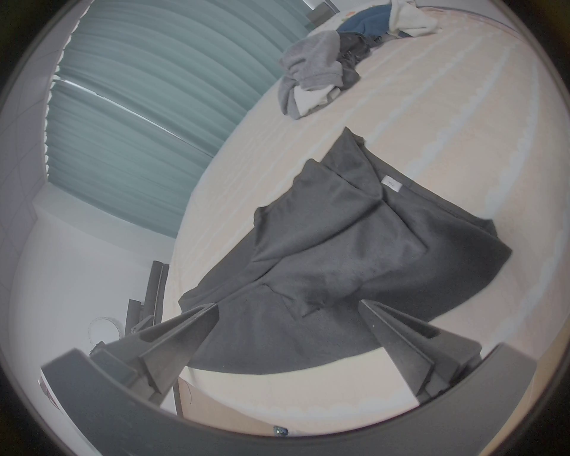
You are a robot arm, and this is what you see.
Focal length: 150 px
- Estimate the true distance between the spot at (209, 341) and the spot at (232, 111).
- Roughly 162.2 cm
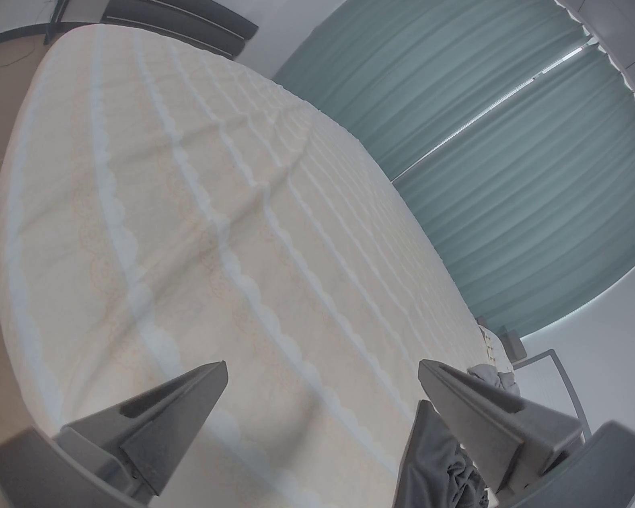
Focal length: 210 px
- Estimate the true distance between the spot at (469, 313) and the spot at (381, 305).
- Roughly 117.0 cm
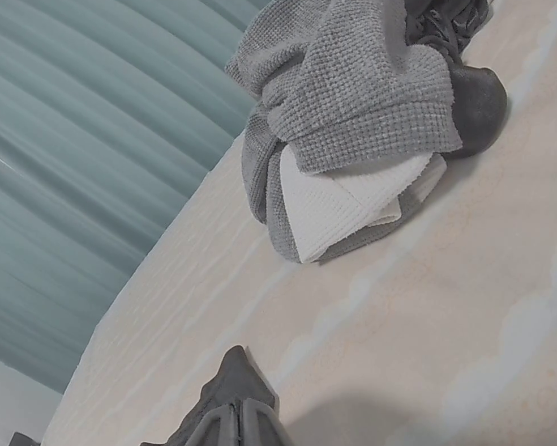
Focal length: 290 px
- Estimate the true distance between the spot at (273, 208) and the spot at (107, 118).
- Roughly 133.8 cm
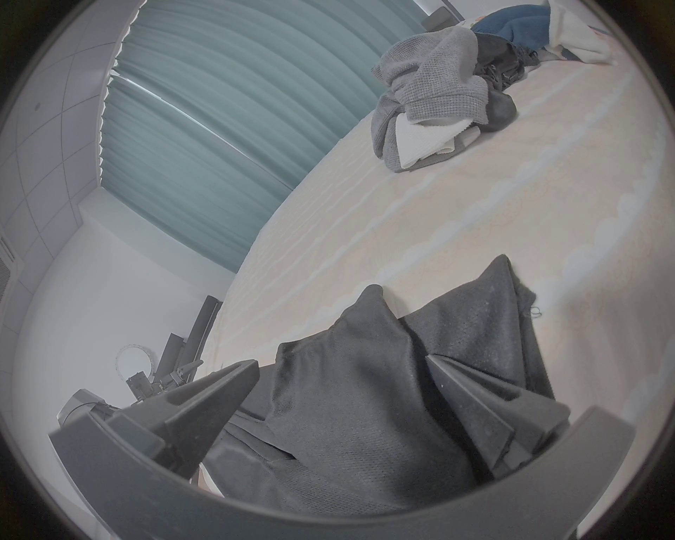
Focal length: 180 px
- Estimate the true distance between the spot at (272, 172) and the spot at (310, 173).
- Roughly 59.0 cm
